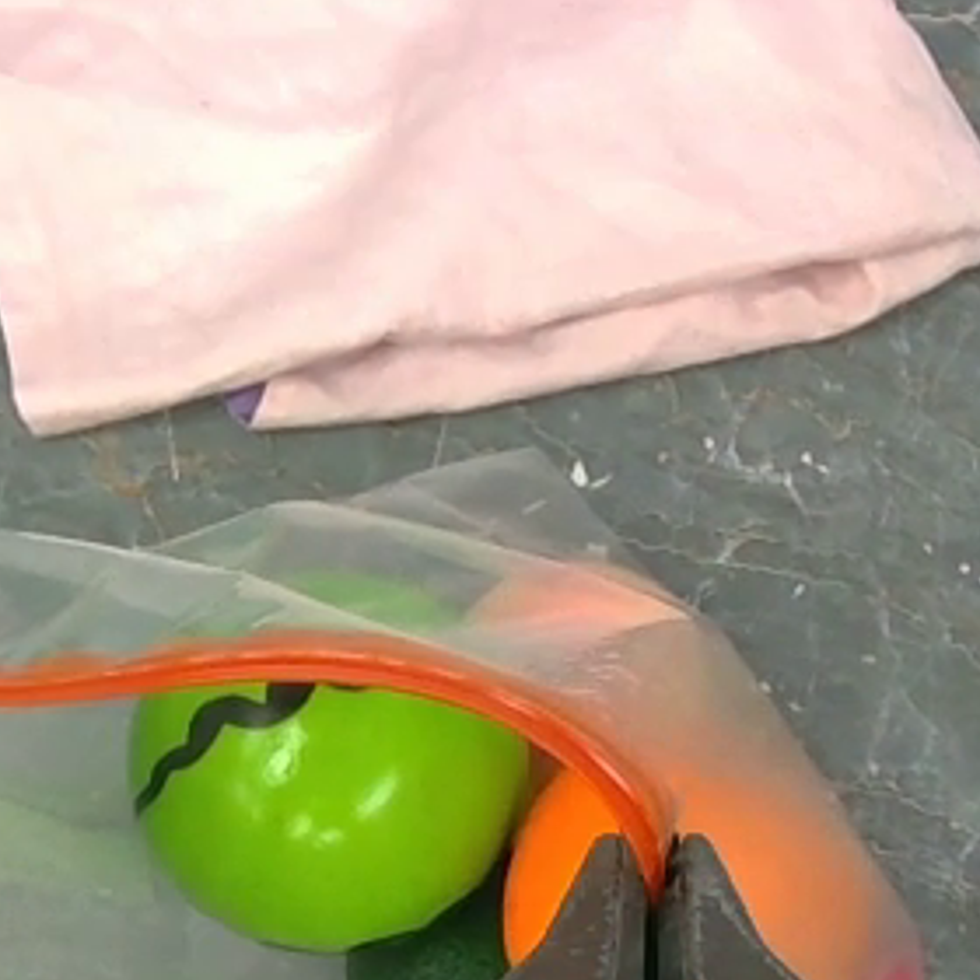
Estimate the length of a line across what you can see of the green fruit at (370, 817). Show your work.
Actual span ≈ 7.6 cm
Opposite edges: (138, 817), (516, 817)
Apparent span = 516 − 138 = 378 px
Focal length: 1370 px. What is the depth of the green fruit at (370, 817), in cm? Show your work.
Distance = focal length × actual span / apparent span = 1370 × 7.6 / 378 = 27.5 cm
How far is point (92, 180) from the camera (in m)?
0.389
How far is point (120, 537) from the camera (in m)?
0.381
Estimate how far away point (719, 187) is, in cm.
40.9
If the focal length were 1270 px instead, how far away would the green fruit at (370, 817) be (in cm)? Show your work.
Distance = focal length × actual span / apparent span = 1270 × 7.6 / 378 = 25.5 cm
